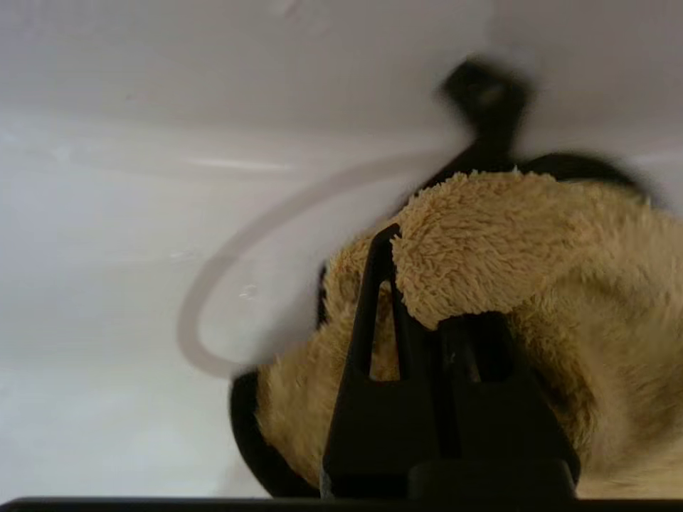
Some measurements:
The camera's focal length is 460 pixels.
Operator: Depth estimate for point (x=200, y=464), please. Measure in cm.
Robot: Looks like 19.4 centimeters.
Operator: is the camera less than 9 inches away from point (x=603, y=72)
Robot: yes
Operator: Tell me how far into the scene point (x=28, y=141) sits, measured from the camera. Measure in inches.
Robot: 7.5 inches from the camera.
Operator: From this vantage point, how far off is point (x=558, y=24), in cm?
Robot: Looks like 14.1 centimeters.
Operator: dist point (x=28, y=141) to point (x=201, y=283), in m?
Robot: approx 0.086 meters
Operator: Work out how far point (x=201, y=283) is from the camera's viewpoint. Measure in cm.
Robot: It's roughly 19.4 centimeters from the lens.
